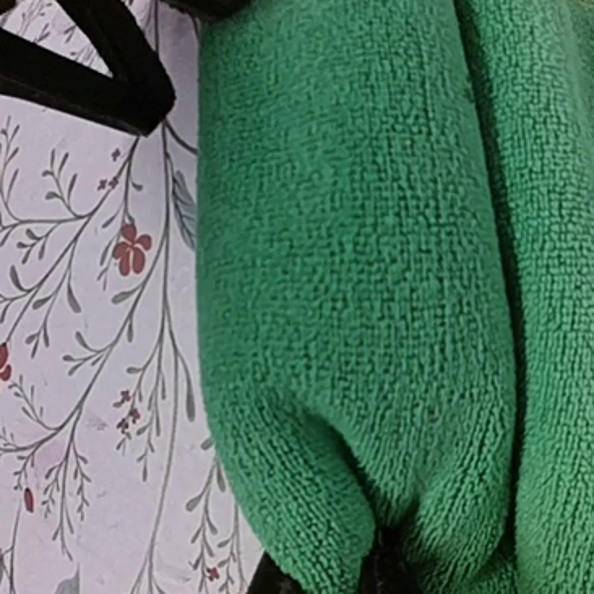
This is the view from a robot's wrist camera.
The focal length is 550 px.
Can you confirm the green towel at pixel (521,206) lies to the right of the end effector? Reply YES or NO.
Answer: YES
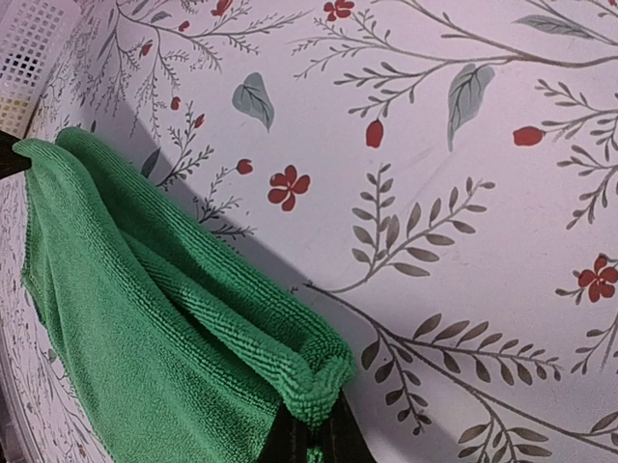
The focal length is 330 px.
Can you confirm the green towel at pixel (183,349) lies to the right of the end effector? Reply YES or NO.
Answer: NO
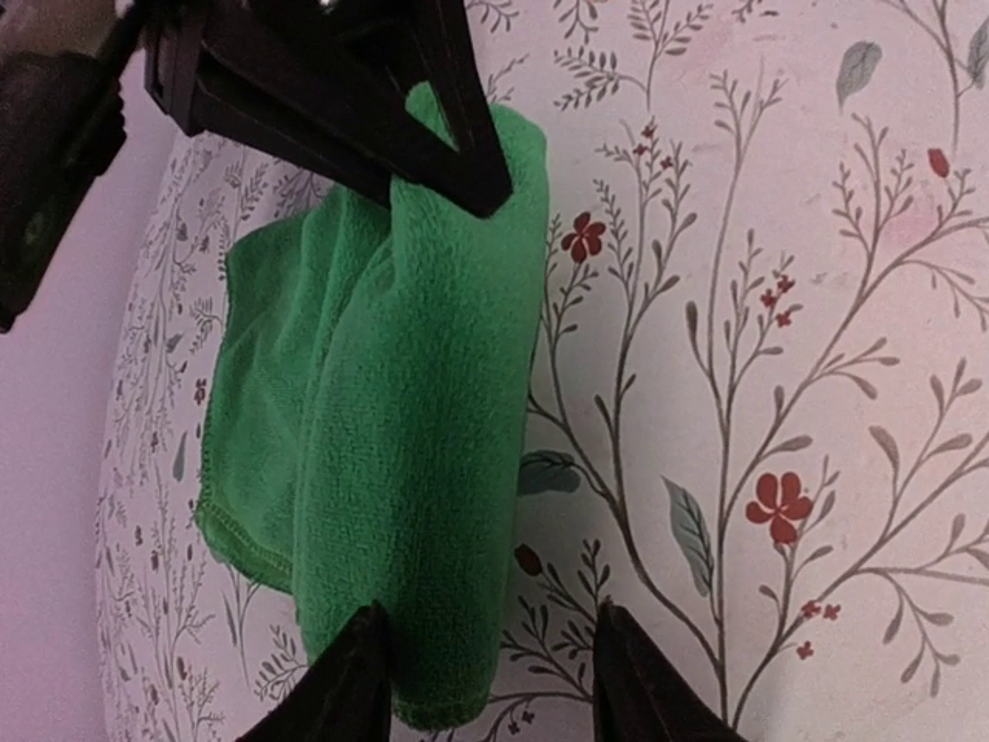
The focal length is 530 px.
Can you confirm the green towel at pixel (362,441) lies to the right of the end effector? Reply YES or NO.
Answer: NO
